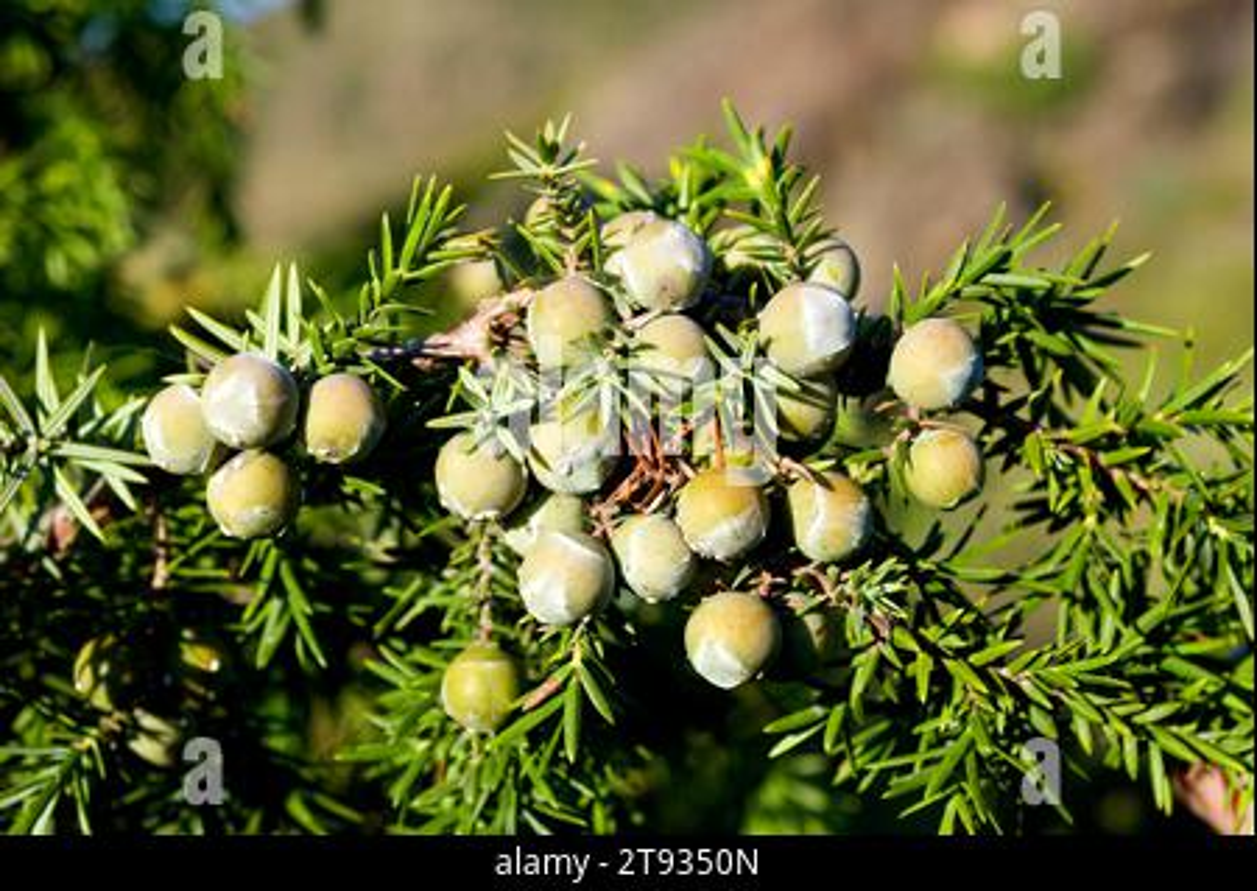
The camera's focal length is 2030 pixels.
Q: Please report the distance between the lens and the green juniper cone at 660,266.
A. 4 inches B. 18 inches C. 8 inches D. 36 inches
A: C
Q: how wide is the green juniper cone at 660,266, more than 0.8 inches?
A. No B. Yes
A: A
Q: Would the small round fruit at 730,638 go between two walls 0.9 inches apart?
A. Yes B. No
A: A
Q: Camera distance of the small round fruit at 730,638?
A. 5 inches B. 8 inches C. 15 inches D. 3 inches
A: B
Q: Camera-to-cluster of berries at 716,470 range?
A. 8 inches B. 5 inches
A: A
